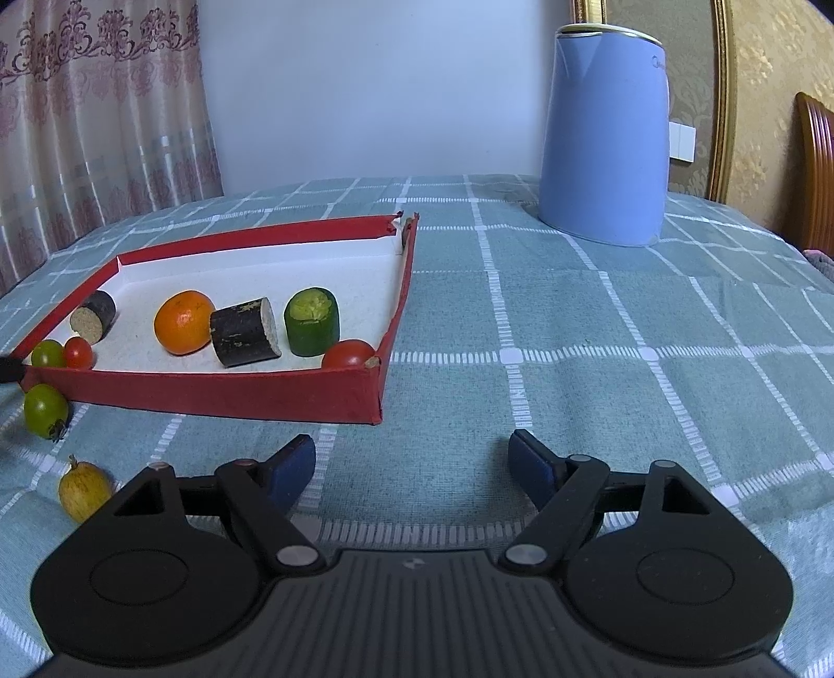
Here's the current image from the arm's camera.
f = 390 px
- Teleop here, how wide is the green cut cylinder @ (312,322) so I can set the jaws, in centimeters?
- Close to 3cm.
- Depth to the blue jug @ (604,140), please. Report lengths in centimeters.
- Estimated at 30cm.
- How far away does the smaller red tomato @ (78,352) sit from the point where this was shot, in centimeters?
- The camera is 20cm from the smaller red tomato @ (78,352).
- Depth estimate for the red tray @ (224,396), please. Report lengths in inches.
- It's roughly 7in from the lens.
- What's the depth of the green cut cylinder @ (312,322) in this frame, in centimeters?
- Approximately 20cm.
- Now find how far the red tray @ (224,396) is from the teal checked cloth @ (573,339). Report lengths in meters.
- About 0.19m.
